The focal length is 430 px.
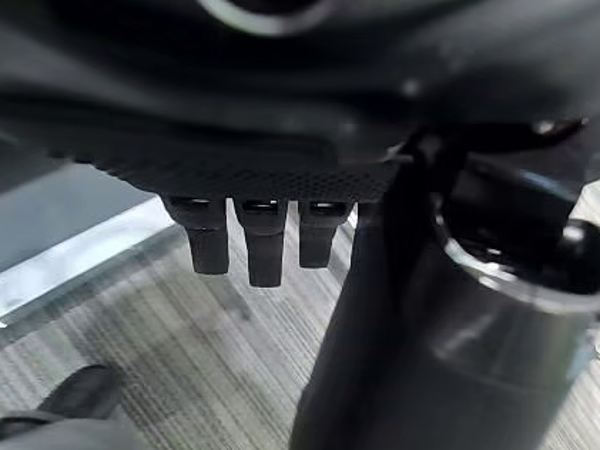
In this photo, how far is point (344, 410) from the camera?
0.216 feet

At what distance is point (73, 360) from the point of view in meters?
0.57

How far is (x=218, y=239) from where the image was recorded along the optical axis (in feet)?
0.49

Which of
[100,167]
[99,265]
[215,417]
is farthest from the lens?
[215,417]

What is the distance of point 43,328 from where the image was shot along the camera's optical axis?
0.58 meters

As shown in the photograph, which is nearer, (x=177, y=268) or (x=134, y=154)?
(x=134, y=154)

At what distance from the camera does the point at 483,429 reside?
58 millimetres

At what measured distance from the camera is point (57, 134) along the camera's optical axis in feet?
0.20

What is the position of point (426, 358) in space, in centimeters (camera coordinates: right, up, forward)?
(1.8, -1.9, 5.8)

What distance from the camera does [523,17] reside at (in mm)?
46

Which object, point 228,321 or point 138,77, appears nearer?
point 138,77

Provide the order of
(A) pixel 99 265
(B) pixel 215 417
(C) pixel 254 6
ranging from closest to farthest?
(C) pixel 254 6 < (A) pixel 99 265 < (B) pixel 215 417

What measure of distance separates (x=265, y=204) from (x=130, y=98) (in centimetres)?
7.6

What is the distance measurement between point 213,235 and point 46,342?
550mm

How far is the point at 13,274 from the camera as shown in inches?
17.99

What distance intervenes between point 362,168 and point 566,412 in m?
1.03

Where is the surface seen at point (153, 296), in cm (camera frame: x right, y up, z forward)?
(-22.2, -11.0, 64.1)

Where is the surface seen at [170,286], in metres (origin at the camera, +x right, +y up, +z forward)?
(-0.200, -0.097, 0.655)

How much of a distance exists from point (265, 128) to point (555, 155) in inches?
1.50

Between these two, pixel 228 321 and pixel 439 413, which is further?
pixel 228 321

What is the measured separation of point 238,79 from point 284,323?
0.67 meters

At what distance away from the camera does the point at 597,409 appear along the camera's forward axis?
34.82 inches
